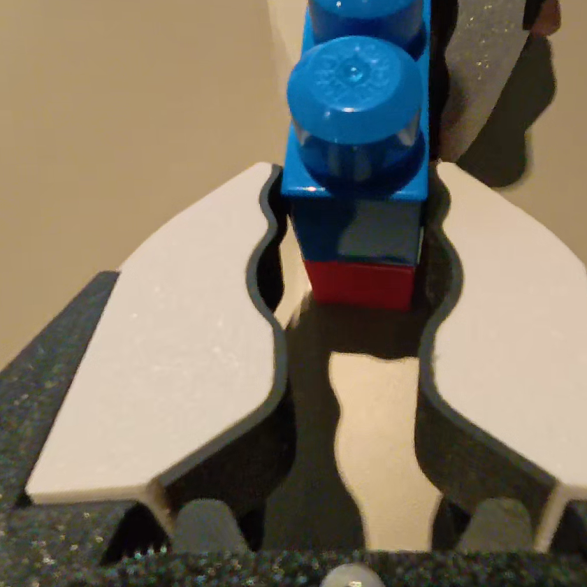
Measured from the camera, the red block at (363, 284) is 16 cm away.
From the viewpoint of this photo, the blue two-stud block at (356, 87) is 10 cm away.
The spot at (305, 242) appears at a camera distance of 14 cm.
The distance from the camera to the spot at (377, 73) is 10 cm.
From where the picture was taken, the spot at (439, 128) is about 18 cm away.
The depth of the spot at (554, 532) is 7 cm.
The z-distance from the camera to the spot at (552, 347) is 8 cm.
